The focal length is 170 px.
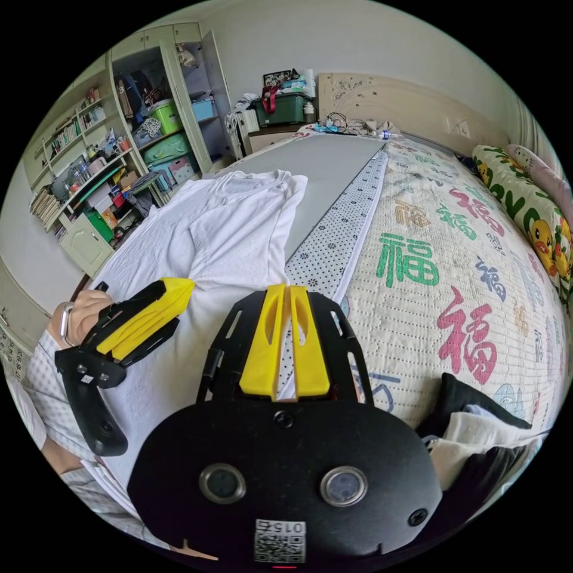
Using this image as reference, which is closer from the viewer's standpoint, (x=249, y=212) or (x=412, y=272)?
(x=412, y=272)

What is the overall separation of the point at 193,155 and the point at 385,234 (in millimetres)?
3302

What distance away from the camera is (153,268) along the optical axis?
329mm

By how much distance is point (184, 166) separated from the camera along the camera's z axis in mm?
2048

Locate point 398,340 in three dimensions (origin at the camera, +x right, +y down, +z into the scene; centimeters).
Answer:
(15.3, 6.8, 19.1)

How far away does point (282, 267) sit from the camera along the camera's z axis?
266 millimetres

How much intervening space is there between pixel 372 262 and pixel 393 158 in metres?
0.881

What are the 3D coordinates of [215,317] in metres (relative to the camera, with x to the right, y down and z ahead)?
(-0.104, 0.040, 0.237)

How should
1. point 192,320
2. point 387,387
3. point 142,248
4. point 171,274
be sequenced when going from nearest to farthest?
point 387,387 → point 192,320 → point 171,274 → point 142,248

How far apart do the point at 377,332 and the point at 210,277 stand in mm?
274

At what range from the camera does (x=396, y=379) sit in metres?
0.165

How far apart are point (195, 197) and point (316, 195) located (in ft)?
1.464

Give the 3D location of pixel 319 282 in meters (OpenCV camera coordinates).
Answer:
(0.051, -0.012, 0.249)

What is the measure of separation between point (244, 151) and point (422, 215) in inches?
99.30

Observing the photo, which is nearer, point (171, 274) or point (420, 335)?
point (420, 335)

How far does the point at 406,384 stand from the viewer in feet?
0.517

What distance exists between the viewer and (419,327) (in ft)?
0.631

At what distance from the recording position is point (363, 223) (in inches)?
12.40

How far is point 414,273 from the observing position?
0.241 m

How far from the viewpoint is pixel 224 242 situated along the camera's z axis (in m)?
0.325

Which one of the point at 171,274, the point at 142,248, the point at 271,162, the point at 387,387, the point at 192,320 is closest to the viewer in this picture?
the point at 387,387

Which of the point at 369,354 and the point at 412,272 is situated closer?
the point at 369,354

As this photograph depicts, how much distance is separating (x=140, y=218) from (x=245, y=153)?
188.4 cm
